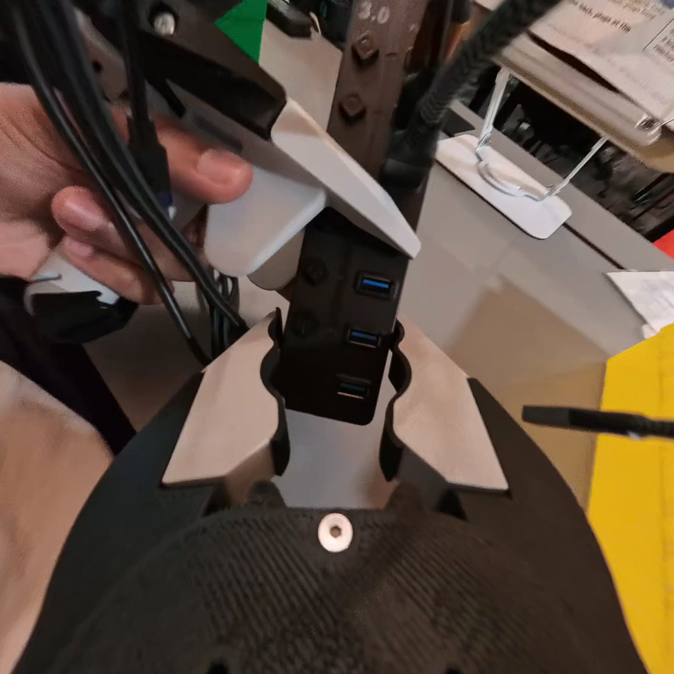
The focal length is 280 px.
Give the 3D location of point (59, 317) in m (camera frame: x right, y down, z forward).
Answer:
(-0.113, -0.008, 0.116)

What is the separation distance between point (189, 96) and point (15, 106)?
0.173ft

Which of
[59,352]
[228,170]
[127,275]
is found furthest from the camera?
[59,352]

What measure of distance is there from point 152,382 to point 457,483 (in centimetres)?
17.5

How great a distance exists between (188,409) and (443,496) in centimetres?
6.9

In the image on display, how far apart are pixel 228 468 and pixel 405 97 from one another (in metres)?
0.139

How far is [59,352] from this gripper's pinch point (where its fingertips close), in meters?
0.172

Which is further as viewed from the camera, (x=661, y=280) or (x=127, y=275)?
(x=661, y=280)

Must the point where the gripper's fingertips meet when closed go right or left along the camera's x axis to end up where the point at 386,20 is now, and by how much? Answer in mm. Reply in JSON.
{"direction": "right", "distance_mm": 19}

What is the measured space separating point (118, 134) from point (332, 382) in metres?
0.103

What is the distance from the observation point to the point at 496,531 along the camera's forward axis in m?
0.054

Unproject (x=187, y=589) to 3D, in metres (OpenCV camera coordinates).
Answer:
(-0.023, 0.039, 0.043)

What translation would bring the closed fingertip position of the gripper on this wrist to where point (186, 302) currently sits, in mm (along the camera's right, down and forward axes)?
(-108, -10, 49)

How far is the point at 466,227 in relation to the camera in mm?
357

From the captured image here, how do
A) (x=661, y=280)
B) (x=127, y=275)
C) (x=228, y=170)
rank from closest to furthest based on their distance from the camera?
(x=228, y=170) → (x=127, y=275) → (x=661, y=280)

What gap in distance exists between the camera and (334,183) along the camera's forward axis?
0.311 feet

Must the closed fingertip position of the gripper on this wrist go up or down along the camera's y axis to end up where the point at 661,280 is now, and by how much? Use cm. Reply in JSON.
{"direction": "up", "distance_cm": 7.2}

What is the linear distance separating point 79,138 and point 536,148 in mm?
2741

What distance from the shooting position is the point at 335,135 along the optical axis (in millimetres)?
114

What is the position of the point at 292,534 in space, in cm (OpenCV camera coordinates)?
(-0.8, 3.4, 4.9)

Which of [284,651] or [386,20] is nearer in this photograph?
[284,651]

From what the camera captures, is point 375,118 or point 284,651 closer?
point 284,651

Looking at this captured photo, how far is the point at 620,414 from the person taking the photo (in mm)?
93

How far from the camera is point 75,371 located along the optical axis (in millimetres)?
167

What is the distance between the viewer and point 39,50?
69mm

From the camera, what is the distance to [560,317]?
1.040 feet

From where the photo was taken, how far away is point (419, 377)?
0.090m
